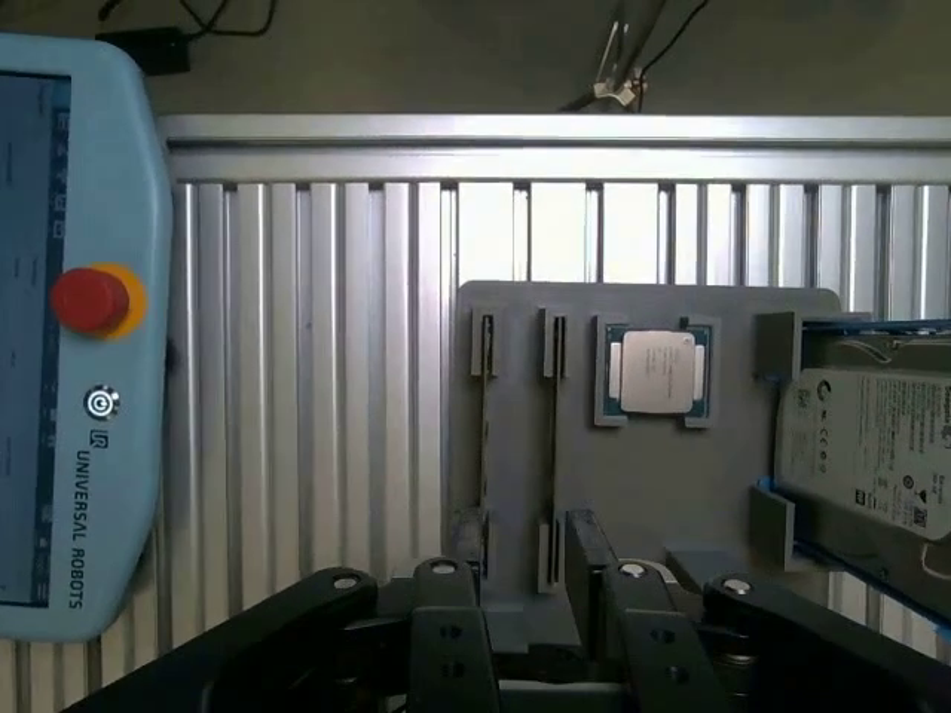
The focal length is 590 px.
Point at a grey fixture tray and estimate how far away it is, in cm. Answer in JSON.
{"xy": [653, 492], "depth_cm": 31.5}
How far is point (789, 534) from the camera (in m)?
0.278
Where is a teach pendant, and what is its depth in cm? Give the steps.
Position in the image: (75, 342)
Edge pixels: (86, 40), (86, 639)
Size in pixels = 639 - 40 = 599 px
Physical size ≈ 29.1 cm
Distance from the camera = focal length · physical size / size in pixels = 590 · 29.1 / 599 = 28.7 cm
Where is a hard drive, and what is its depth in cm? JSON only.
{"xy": [875, 447], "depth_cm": 23.4}
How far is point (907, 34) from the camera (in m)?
1.149
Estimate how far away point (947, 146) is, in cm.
31.9
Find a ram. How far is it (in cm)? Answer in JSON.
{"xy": [485, 437], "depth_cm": 31.0}
